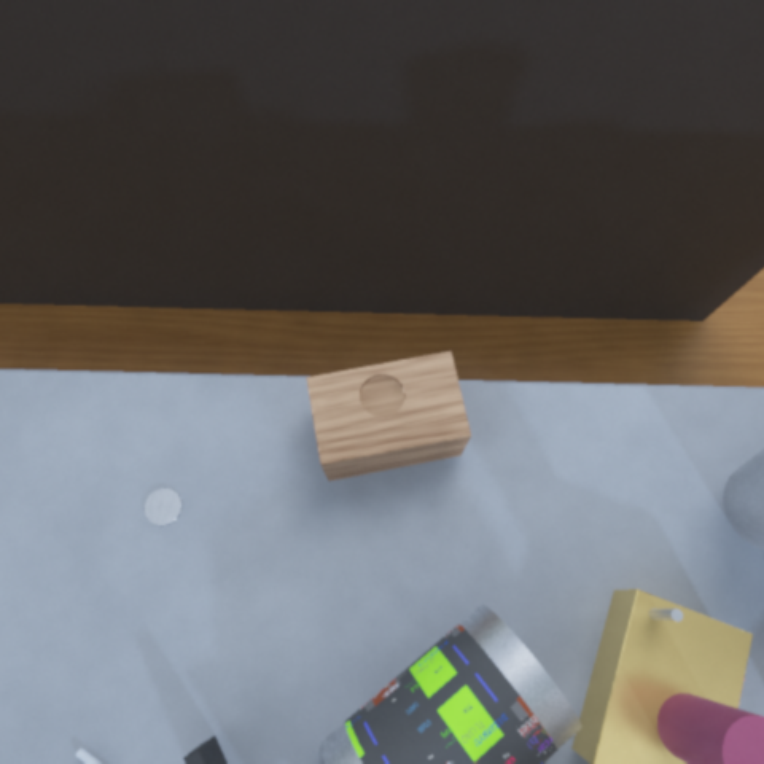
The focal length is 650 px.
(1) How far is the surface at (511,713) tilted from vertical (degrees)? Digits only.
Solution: 84
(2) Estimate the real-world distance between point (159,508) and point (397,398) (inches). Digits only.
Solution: 5.9
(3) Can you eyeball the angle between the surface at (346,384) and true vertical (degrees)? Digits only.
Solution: 90
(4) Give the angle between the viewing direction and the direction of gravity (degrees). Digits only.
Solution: 18
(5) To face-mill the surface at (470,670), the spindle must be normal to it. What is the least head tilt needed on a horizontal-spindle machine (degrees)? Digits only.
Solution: 56
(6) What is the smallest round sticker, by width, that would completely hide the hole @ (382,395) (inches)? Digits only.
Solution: 0.9
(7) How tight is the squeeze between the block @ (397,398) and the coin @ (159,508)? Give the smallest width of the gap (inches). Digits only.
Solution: 3.3
